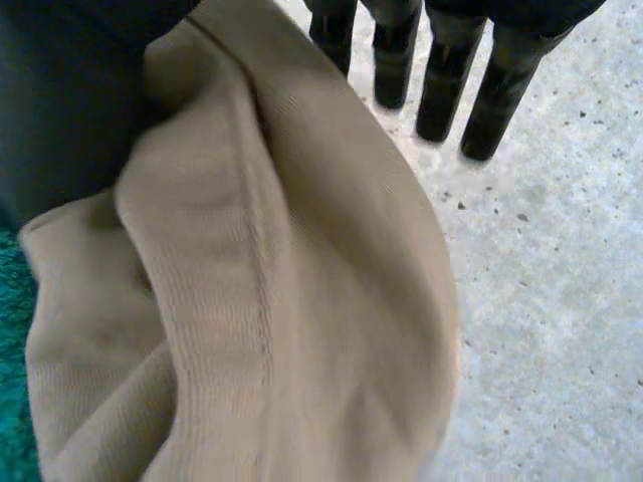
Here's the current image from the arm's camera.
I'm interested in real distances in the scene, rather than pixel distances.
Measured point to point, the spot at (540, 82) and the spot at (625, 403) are 0.392 m apart.
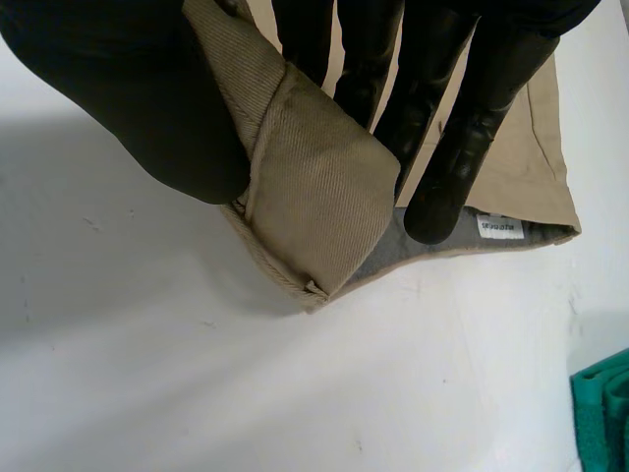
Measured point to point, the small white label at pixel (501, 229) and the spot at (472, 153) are 0.210 m apart.
